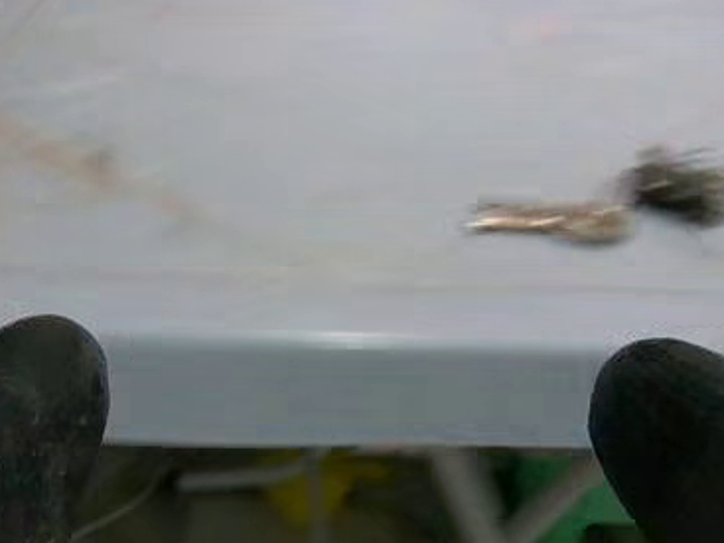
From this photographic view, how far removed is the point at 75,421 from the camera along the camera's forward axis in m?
0.087

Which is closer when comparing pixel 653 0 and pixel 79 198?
pixel 79 198

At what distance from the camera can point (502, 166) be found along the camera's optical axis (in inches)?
14.58

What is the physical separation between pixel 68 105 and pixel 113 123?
34mm

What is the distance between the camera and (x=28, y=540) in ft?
0.245

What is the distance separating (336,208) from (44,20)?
331 millimetres

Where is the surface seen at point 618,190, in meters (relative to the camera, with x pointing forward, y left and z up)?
(0.357, -0.110, 0.035)

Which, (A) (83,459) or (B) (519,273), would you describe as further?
(B) (519,273)

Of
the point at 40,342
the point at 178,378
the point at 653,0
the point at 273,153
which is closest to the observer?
the point at 40,342

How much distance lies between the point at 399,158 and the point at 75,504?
29.4 centimetres

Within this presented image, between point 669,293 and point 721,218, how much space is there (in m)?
0.071

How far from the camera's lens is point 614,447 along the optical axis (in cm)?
10.1

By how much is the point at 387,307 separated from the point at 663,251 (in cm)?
11.8

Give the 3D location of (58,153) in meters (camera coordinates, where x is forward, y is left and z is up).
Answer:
(0.335, 0.131, 0.051)

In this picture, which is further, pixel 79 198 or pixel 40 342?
pixel 79 198

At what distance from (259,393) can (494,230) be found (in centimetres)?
12.1

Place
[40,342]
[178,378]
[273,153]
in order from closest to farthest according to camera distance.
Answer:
1. [40,342]
2. [178,378]
3. [273,153]

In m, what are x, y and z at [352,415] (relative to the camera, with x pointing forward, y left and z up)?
(0.251, 0.003, -0.045)

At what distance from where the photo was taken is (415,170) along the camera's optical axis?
14.06 inches

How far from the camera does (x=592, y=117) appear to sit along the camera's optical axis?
1.479 feet

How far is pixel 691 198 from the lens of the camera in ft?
1.137

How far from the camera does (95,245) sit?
10.75 inches

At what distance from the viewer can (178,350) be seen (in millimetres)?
242
